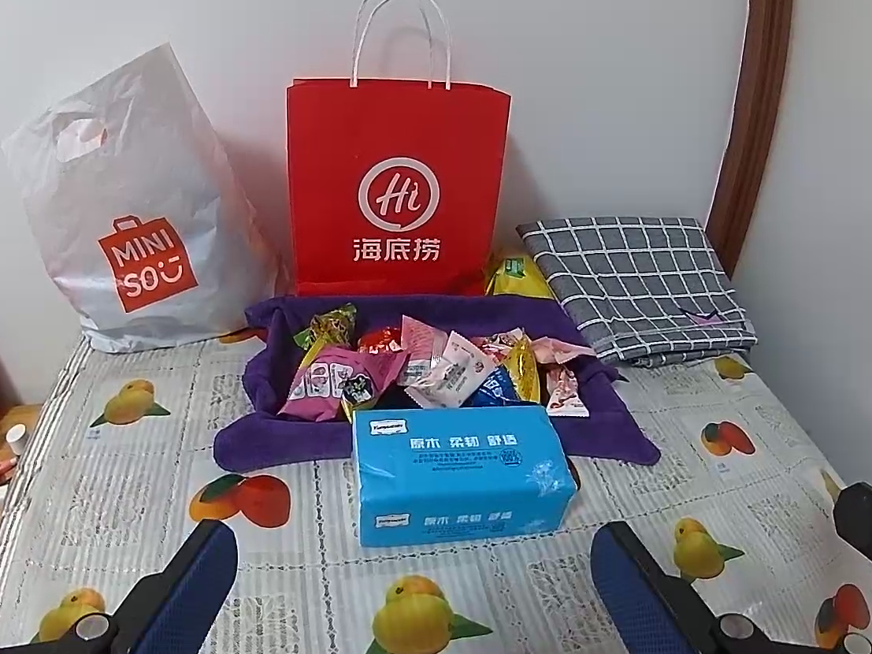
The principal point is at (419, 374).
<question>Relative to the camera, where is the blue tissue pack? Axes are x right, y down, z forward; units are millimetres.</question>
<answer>16, 54, 323</answer>
